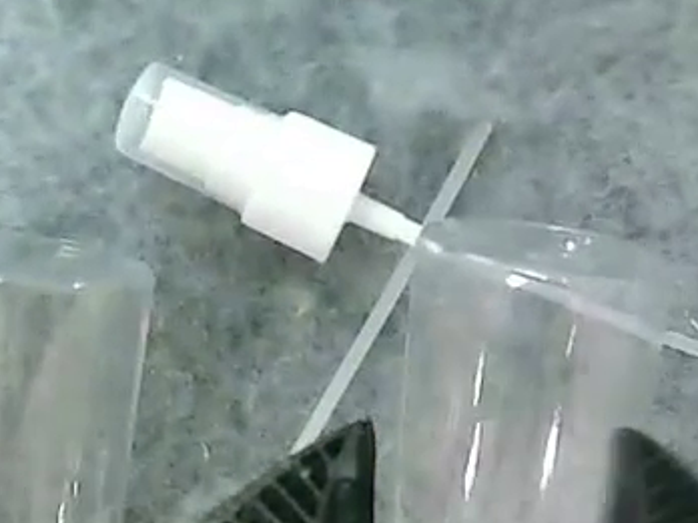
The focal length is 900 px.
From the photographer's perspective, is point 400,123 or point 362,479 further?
point 400,123

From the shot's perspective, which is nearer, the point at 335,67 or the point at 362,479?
the point at 362,479

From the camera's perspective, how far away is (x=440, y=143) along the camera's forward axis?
0.564ft

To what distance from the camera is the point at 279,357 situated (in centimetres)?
18.1

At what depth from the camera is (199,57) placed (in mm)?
176

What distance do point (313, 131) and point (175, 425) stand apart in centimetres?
6.6

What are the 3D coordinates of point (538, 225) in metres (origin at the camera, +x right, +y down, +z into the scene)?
(0.036, -0.007, 0.170)

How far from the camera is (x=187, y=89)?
0.555 feet

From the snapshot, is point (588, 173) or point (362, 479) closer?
point (362, 479)

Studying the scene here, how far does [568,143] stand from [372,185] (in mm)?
38

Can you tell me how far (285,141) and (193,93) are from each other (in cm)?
2.0

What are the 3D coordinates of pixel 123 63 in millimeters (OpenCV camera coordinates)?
(-41, -37, 178)

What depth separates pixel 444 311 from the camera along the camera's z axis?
0.521 feet

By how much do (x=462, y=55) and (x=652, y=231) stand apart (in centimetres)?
4.9

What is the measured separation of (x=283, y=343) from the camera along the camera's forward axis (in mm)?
180

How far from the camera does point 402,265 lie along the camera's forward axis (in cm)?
17.5

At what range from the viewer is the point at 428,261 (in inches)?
6.34

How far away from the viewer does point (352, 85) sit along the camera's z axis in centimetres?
17.3

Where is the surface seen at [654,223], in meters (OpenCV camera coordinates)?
(0.058, -0.007, 0.168)

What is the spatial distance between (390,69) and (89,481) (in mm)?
98
